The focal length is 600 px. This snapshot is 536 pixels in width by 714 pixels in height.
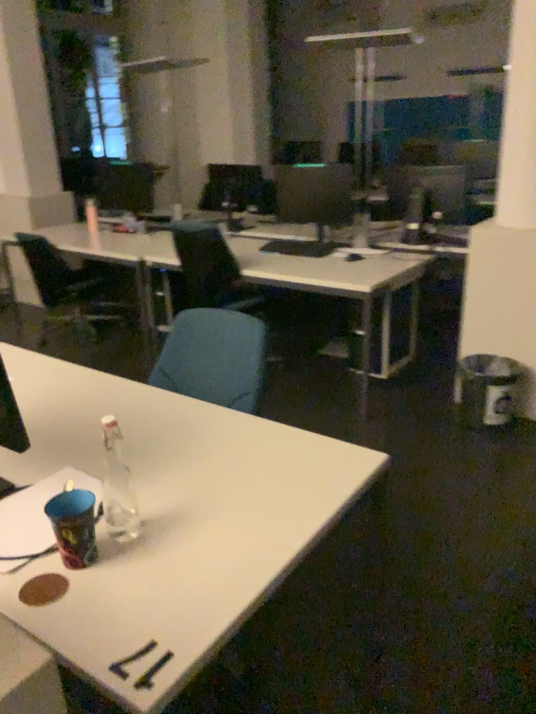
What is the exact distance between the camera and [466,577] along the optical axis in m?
2.03

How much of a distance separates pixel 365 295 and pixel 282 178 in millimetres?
1158

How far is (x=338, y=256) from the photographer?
3553 mm

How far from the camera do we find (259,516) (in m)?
1.21

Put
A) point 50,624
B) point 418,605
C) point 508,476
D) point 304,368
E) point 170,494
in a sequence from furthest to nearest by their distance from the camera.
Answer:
point 304,368
point 508,476
point 418,605
point 170,494
point 50,624

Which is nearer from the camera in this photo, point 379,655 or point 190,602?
point 190,602

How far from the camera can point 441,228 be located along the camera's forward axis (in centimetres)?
379

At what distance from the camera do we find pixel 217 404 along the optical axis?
1.81 metres

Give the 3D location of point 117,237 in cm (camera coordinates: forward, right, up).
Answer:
(448, -112, 84)

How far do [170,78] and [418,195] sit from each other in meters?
2.05

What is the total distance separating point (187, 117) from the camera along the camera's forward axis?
4445 millimetres

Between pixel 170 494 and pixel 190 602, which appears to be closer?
pixel 190 602

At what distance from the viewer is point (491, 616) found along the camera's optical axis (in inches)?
73.7

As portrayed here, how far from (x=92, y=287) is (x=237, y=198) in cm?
127

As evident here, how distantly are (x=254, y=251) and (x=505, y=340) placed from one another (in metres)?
1.58

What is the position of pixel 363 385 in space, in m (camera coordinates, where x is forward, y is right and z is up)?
(3.34, 0.54, -0.20)

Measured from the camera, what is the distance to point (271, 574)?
1.05 m

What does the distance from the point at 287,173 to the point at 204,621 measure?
10.7 feet

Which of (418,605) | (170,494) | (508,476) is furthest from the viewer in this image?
(508,476)

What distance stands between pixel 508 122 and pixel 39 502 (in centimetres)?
263

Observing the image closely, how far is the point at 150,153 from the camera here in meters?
4.59

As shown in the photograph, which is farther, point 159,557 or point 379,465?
point 379,465

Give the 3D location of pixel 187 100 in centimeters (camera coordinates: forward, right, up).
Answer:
(441, -59, 184)
